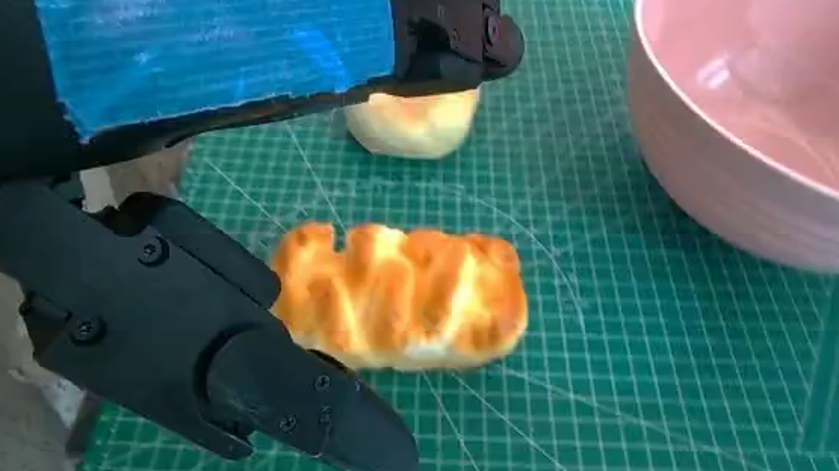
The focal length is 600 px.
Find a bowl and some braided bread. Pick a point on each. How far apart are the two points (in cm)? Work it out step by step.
Bowl: at (767, 95), depth ≈ 34.7 cm
Braided bread: at (404, 296), depth ≈ 23.6 cm
Gap across the image ≈ 23.6 cm
Depth gap = 34.7 − 23.6 = 11.1 cm
Total distance = √(gap across the image² + depth gap²) = √(23.6² + 11.1²) = 26.1 cm
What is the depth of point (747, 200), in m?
0.233
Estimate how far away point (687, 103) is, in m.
0.232
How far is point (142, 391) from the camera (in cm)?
7.9
